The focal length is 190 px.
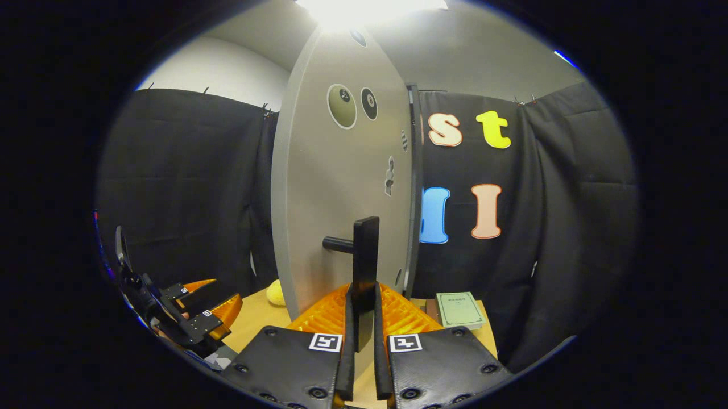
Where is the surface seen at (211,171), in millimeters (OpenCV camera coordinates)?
(-883, -246, 749)

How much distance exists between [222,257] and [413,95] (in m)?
1.291

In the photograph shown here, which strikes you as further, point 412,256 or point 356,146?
point 412,256

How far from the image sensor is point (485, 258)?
71.6cm

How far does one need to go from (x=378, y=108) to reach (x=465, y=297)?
2.551 feet

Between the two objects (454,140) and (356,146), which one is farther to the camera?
(454,140)

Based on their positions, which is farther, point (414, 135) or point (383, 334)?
point (414, 135)

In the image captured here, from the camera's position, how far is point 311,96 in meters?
0.101

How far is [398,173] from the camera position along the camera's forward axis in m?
0.295

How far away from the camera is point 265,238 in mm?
983

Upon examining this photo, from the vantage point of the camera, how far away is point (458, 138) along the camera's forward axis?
2.481ft

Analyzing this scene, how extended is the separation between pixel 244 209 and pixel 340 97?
3.724ft

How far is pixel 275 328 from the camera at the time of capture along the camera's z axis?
0.203ft

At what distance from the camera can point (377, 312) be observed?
93 mm

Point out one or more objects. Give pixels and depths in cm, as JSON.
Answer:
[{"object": "door", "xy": [341, 193], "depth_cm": 14.6}]

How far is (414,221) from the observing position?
395mm

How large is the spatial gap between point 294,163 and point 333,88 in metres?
0.088

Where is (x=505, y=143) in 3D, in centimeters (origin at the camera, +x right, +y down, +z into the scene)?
(72.0, -38.0, 66.6)
